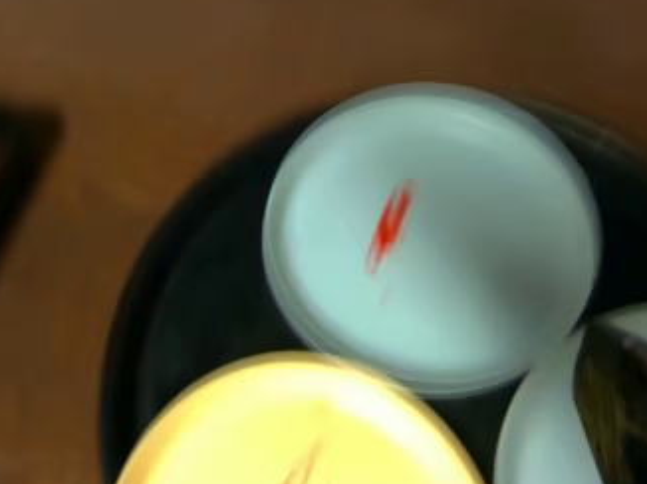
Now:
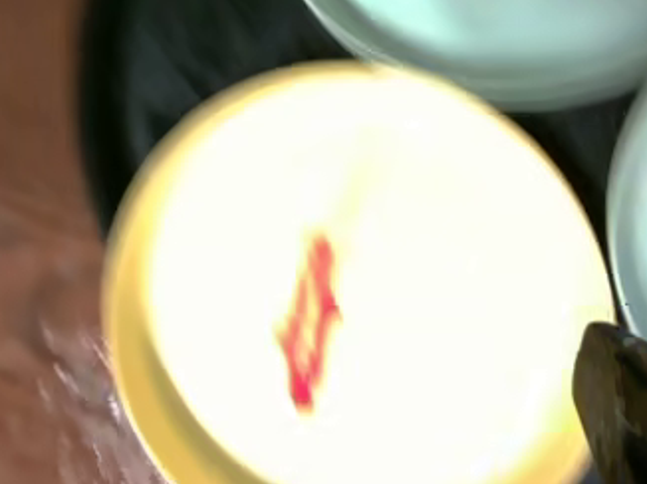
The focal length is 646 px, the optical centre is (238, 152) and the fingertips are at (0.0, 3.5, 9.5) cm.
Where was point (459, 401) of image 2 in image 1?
out of view
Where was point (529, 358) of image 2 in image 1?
out of view
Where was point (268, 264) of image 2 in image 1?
out of view
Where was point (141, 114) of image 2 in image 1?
[151, 385]
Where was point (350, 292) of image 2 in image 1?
out of view
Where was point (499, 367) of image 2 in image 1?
out of view
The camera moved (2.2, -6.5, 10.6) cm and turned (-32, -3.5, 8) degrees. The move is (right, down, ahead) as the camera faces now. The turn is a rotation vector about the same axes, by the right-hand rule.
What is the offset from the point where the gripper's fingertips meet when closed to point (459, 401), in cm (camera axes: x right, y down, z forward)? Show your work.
In image 1: out of view, so can't triangulate
Depth by eye ~ 25.1 cm
Right of the camera ~ 8.7 cm
Down from the camera ~ 9.8 cm
From the fingertips = (right, down, depth) - fingertips = (8.7, 9.8, 25.1) - (0.0, 3.5, 9.5) = (8.7, 6.3, 15.6) cm
Is that point where the fingertips would close? no
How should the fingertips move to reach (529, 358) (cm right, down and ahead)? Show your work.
In image 1: out of view, so can't triangulate
Depth by eye ~ 24.0 cm
Right of the camera ~ 10.9 cm
Down from the camera ~ 7.8 cm
From the fingertips = (right, down, depth) - fingertips = (10.9, 7.8, 24.0) - (0.0, 3.5, 9.5) = (10.9, 4.3, 14.5) cm
Is that point where the fingertips would close? no
